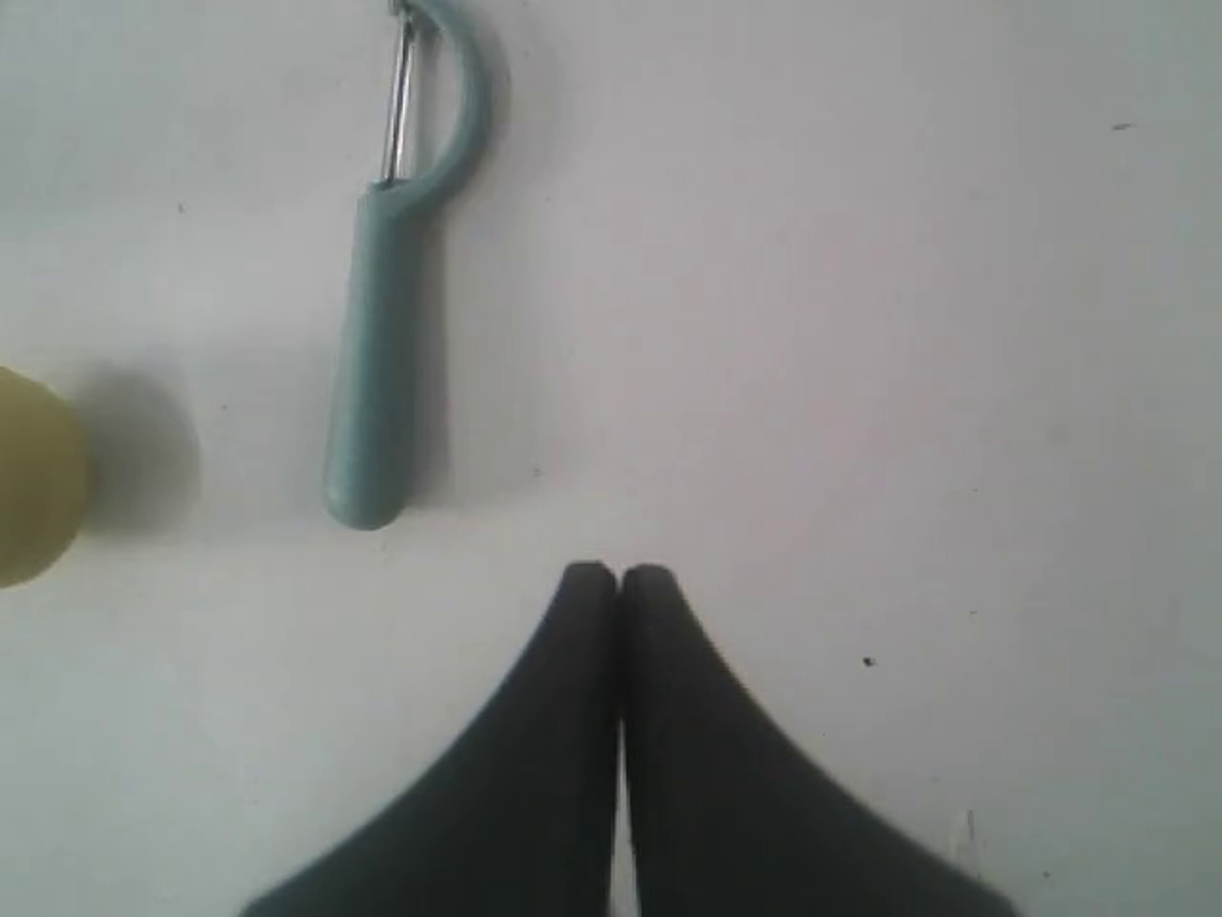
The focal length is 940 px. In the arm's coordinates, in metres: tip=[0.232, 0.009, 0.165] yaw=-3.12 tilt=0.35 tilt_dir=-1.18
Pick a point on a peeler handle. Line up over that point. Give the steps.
Peeler handle: pixel (371, 447)
Where the gripper would land: (674, 511)
Offset right in the picture ≈ -0.086 m
Offset up in the picture ≈ 0.018 m
Picture right, in the arm's axes = (cos(yaw), sin(yaw)) = (cos(-3.12), sin(-3.12)) = (-1.000, -0.022)
Picture up, in the arm's axes = (-sin(yaw), cos(yaw)) = (0.022, -1.000)
Move = offset right * picture right + offset up * picture up = -0.086 * (-1.000, -0.022) + 0.018 * (0.022, -1.000) = (0.086, -0.016) m
Target = tip + move = (0.232, 0.009) + (0.086, -0.016) = (0.318, -0.007) m
Distance to move = sqrt(0.086^2 + (-0.016)^2) = 0.087 m
Lined up to begin with (within 0.02 m)? 0.087 >= 0.02, so no
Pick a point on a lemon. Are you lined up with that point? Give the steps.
Lemon: pixel (44, 463)
Where the gripper would land: (674, 511)
Offset right in the picture ≈ -0.170 m
Offset up in the picture ≈ 0.013 m
Picture right, in the arm's axes = (cos(yaw), sin(yaw)) = (cos(-3.12), sin(-3.12)) = (-1.000, -0.022)
Picture up, in the arm's axes = (-sin(yaw), cos(yaw)) = (0.022, -1.000)
Move = offset right * picture right + offset up * picture up = -0.170 * (-1.000, -0.022) + 0.013 * (0.022, -1.000) = (0.170, -0.009) m
Target = tip + move = (0.232, 0.009) + (0.170, -0.009) = (0.402, 0.000) m
Distance to move = sqrt(0.170^2 + (-0.009)^2) = 0.170 m
Lined up (within 0.02 m)? 0.170 >= 0.02, so no
